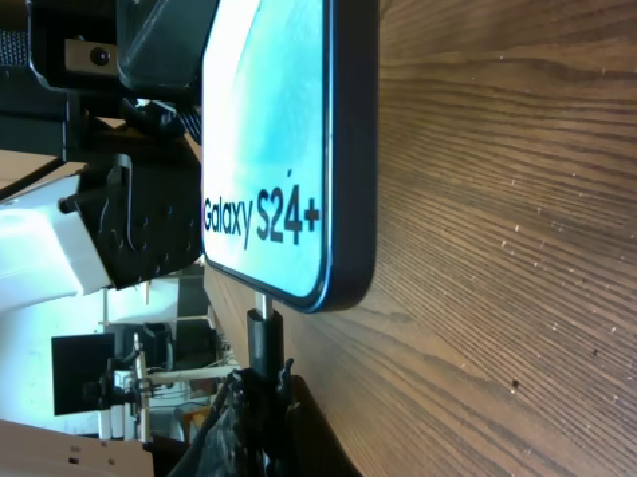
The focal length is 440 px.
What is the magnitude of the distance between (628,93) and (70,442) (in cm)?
40.1

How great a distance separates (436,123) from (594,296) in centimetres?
13.2

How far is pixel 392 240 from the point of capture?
310 mm

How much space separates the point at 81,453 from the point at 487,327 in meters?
0.30

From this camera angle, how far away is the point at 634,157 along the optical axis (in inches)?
6.89

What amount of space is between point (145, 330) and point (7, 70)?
3.63 metres

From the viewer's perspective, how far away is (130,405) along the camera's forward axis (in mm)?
3025

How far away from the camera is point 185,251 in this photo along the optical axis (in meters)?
0.23

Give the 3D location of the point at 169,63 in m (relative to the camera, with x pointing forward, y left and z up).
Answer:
(0.117, 0.042, 0.049)

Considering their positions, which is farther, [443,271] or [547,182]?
[443,271]

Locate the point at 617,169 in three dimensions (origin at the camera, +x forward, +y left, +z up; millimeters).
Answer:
(180, -116, 27)

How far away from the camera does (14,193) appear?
9.66 inches

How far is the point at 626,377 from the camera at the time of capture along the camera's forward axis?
0.581 ft

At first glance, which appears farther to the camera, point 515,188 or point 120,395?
point 120,395

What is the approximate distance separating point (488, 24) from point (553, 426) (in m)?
0.20

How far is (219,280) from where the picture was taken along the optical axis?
0.76 metres

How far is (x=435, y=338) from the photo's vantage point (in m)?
0.27

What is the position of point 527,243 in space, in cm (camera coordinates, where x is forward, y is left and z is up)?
(21.6, -9.9, -0.2)

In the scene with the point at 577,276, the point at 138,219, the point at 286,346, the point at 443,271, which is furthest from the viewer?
the point at 286,346

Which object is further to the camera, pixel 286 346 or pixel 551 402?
pixel 286 346

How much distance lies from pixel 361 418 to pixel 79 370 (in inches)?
133.54

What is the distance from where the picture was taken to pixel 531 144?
0.701 feet

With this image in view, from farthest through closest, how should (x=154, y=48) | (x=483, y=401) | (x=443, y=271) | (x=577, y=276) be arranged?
(x=443, y=271), (x=483, y=401), (x=577, y=276), (x=154, y=48)
